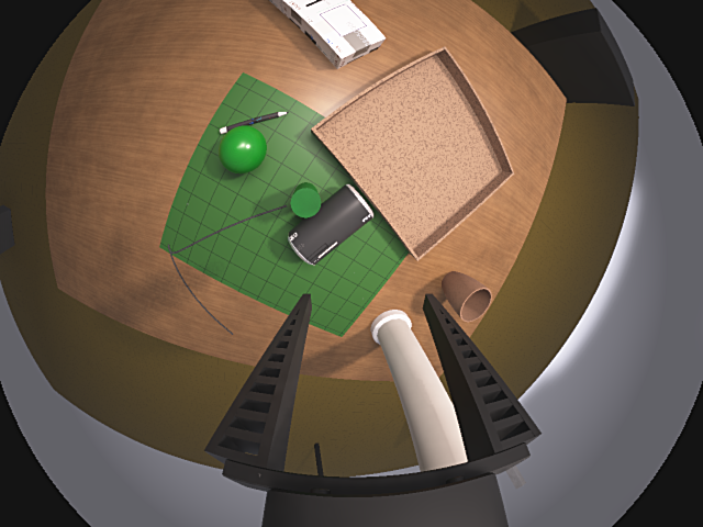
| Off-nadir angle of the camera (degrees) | 27 |
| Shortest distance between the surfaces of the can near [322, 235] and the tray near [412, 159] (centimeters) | 1 |
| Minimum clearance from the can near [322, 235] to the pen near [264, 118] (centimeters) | 14 |
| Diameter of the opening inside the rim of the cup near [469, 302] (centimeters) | 7 |
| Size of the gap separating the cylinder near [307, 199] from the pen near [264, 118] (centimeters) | 11 |
